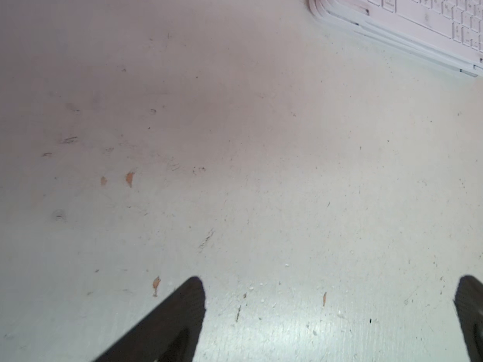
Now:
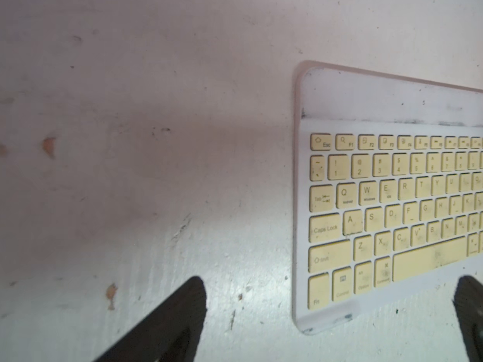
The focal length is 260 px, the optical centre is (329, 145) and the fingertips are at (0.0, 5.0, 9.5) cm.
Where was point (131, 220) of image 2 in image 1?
[174, 230]
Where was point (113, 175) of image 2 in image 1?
[166, 198]
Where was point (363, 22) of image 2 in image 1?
[339, 93]
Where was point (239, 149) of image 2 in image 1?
[249, 182]
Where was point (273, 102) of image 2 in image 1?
[274, 150]
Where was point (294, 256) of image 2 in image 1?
[286, 265]
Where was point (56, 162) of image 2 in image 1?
[132, 189]
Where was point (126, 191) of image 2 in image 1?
[173, 209]
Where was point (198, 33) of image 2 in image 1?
[226, 104]
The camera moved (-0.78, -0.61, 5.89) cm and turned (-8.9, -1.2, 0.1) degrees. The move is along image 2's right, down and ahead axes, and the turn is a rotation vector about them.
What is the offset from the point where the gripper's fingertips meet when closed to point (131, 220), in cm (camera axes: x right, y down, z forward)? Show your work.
Match in image 1: (174, 230)
Lens distortion: small
Corrected for the turn = (174, 230) rotated by (8.9, 1.2, -0.1) degrees = (187, 187)
Shift in x = 187 - 131 = 56 px
Pixels from centre = 187 - 329 = -142 px
Depth = (focal length * move right - pixels from centre * move ahead) / shift = (260 * (-0.78) - (-142) * 5.89) / 56 = (-202.8 - (-836.38)) / 56 = 633.58 / 56 = 11.3 cm
Right of the camera ~ -8.6 cm
Down from the camera ~ 3.0 cm
From the fingertips = (right, down, depth) - fingertips = (-8.6, 3.0, 11.3) - (0.0, 5.0, 9.5) = (-8.6, -2.0, 1.8) cm
Between the fingers? no
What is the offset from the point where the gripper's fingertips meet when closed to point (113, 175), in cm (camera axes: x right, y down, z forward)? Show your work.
Match in image 1: (166, 198)
Lens distortion: small
Corrected for the turn = (166, 198) rotated by (8.9, 1.2, -0.1) degrees = (177, 157)
Shift in x = 177 - 113 = 64 px
Pixels from centre = 177 - 329 = -152 px
Depth = (focal length * move right - pixels from centre * move ahead) / shift = (260 * (-0.78) - (-152) * 5.89) / 64 = (-202.8 - (-895.28)) / 64 = 692.48 / 64 = 10.8 cm
Right of the camera = (x - centre x) * depth / focal length = (113 - 329) * 10.8 / 260 = -9.0 cm
Down from the camera = (y - centre y) * depth / focal length = (175 - 145) * 10.8 / 260 = 1.2 cm
From the fingertips = (right, down, depth) - fingertips = (-9.0, 1.2, 10.8) - (0.0, 5.0, 9.5) = (-9.0, -3.8, 1.3) cm
Between the fingers? no
